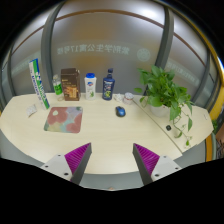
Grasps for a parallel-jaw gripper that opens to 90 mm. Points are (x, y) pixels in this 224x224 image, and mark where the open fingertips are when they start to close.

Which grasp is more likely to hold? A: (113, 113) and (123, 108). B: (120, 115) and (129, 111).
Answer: A

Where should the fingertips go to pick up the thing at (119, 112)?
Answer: [[113, 111], [126, 114]]

